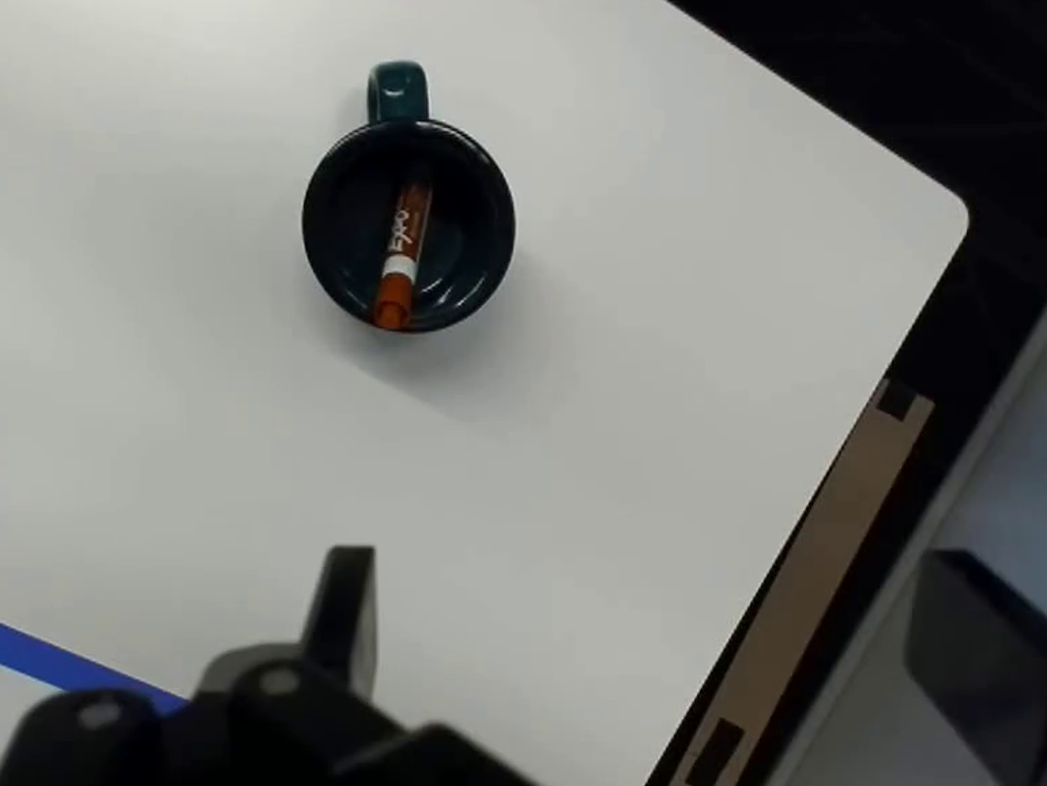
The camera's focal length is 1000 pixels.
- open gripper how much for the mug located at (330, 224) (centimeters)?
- ~10cm
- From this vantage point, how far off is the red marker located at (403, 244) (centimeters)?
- ~50cm
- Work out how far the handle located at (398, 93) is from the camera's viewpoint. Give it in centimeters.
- ~49cm
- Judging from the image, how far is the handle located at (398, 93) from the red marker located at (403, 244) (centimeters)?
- ~7cm
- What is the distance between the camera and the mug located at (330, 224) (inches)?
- ~20in
